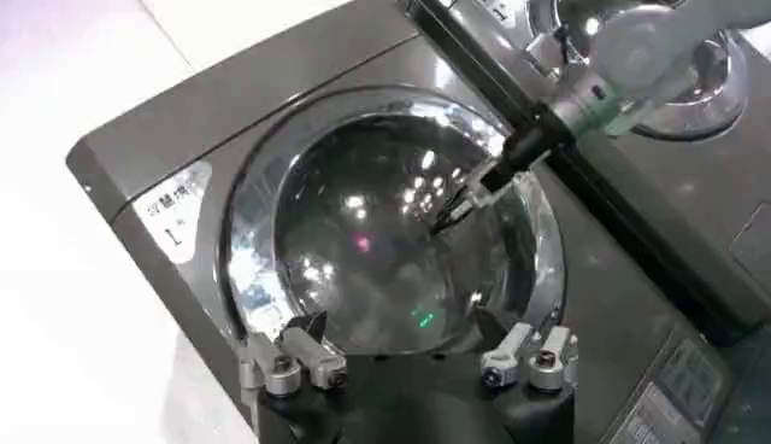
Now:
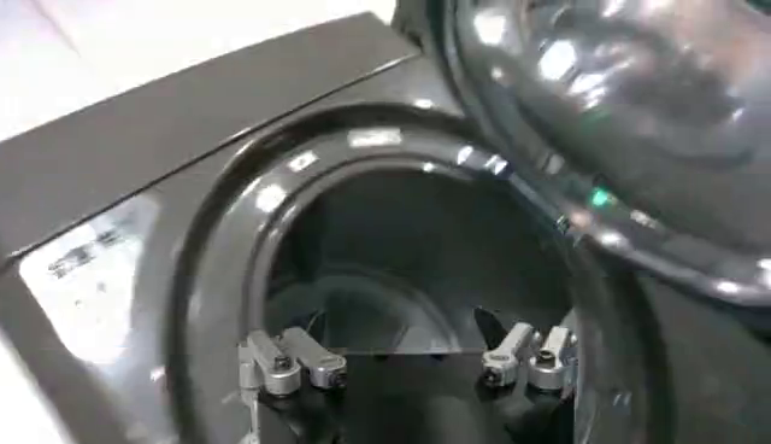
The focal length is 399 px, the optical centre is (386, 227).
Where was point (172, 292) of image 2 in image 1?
[223, 228]
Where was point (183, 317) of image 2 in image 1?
[229, 246]
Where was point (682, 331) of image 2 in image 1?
[586, 283]
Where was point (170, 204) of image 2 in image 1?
[219, 168]
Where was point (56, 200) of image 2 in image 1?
[148, 162]
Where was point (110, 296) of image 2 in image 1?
[185, 227]
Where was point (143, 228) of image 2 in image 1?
[204, 183]
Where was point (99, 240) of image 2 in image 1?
[178, 191]
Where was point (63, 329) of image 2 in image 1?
[160, 247]
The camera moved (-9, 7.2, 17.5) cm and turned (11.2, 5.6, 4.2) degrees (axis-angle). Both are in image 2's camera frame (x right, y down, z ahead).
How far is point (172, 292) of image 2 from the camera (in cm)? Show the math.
Same point in image 1: (223, 228)
Lens distortion: small
With the camera's turn undone = (223, 228) rotated by (-11.2, -5.6, -4.2) degrees = (174, 323)
Disparity in y = 323 - 292 = 31 px
Pixels from centre = 323 - 227 = 96 px
Depth = (focal length * move down - pixels from centre * move ahead) / disparity = (399 * 7.2 - 96 * 17.5) / 31 = (2872.8 - 1680) / 31 = 1192.8 / 31 = 38.5 cm
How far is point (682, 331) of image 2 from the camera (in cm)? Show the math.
Same point in image 1: (586, 283)
Lens distortion: small
With the camera's turn undone = (586, 283) rotated by (-11.2, -5.6, -4.2) degrees = (553, 348)
Disparity in x = 553 - 682 = -129 px
Pixels from centre = 553 - 386 = 167 px
Depth = (focal length * move right - pixels from centre * move ahead) / disparity = (399 * (-9) - 167 * 17.5) / (-129) = (-3591 - 2922.5) / (-129) = -6513.5 / (-129) = 50.5 cm
